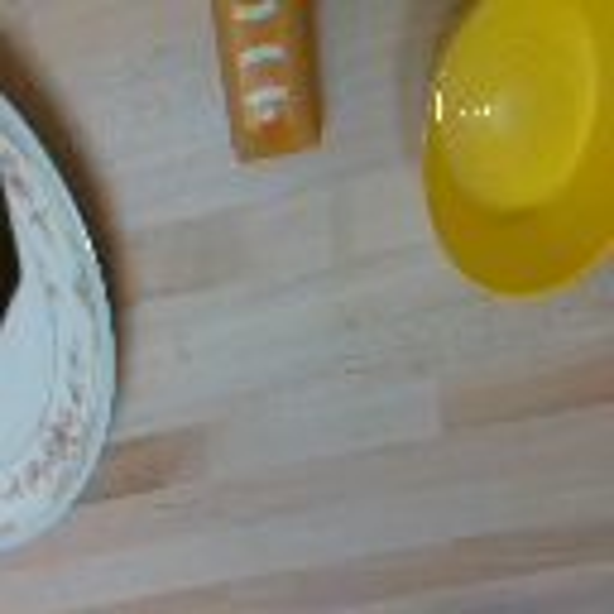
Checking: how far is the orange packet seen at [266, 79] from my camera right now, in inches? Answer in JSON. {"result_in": 11.6}
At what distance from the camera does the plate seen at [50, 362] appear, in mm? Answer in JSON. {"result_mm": 371}
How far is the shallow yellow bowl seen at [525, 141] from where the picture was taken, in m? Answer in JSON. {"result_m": 0.327}
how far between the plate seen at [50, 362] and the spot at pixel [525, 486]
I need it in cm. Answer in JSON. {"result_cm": 30.8}
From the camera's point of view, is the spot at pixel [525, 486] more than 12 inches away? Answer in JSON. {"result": true}
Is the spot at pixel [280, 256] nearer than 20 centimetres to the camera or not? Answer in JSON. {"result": false}
